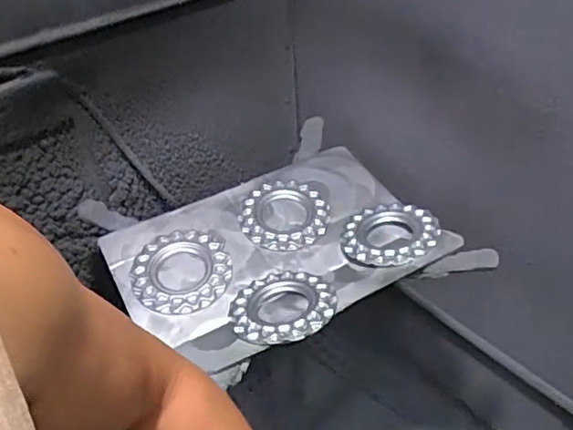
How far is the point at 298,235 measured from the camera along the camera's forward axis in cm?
99.1

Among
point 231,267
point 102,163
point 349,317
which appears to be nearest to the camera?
point 231,267

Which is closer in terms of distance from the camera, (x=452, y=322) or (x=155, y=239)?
(x=155, y=239)

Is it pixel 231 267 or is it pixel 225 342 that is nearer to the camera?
pixel 225 342

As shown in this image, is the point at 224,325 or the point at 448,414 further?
the point at 448,414

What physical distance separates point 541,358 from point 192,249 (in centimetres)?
79.2

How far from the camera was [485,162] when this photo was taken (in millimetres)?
1170

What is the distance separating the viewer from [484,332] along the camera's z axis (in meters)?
1.299

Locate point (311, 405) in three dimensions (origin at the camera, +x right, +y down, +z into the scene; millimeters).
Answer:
(68, 522, 1522)

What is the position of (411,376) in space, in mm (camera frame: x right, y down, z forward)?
(335, 435, 1497)

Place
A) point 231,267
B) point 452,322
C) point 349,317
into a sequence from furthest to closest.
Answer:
point 349,317 → point 452,322 → point 231,267

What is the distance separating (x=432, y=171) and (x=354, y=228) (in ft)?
1.203

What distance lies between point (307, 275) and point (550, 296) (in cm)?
57.9

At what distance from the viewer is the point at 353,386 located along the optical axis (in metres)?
1.539

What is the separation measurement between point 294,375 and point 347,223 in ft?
1.527

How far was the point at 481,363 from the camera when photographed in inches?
53.55

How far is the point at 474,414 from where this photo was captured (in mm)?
1425

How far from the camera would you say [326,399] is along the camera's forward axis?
1527 mm

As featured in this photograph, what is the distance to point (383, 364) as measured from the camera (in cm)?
152.0

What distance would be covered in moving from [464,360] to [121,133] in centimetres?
98.2

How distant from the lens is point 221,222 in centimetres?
103.6

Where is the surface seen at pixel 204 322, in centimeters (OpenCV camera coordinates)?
(-12.9, 17.1, 88.2)

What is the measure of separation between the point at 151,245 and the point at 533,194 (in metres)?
0.762
